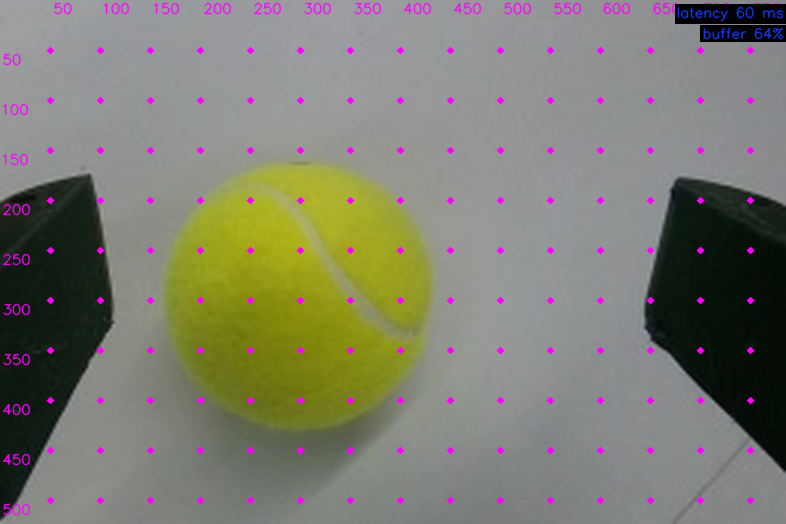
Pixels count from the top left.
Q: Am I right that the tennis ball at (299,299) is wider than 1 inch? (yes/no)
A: yes
